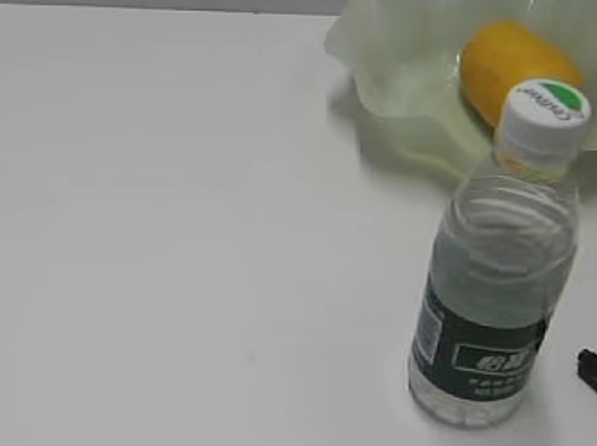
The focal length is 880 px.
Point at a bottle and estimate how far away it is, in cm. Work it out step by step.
Pixel: (506, 235)
Endpoints: (440, 231), (567, 273)
Size in the image = √((567 - 440)² + (273 - 231)²) = 134 px
Physical size ≈ 5.3 cm
Depth = focal length · physical size / size in the image = 880 · 5.3 / 134 = 34.8 cm
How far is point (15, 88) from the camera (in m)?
0.602
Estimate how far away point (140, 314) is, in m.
0.460
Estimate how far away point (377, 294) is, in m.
0.475
